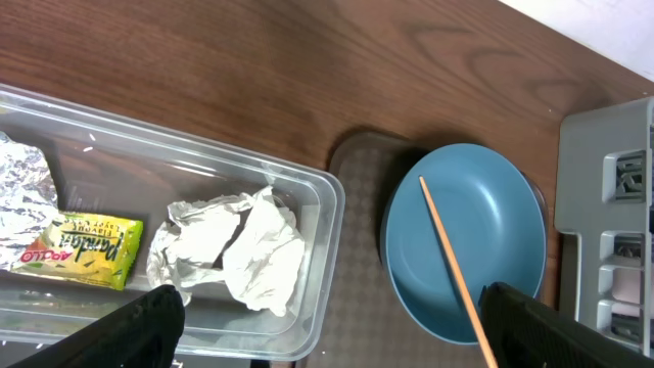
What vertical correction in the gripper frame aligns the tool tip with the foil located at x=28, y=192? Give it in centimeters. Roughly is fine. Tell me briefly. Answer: You'd move 4 cm down.
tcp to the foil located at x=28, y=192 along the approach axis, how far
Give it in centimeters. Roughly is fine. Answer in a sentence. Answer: Counting only the direction the gripper points, the foil located at x=28, y=192 is ahead of the jaw tips by 15 cm.
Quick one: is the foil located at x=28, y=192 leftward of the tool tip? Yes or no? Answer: Yes
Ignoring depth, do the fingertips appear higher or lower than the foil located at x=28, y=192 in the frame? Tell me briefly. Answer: In the frame, the fingertips appear lower than the foil located at x=28, y=192.
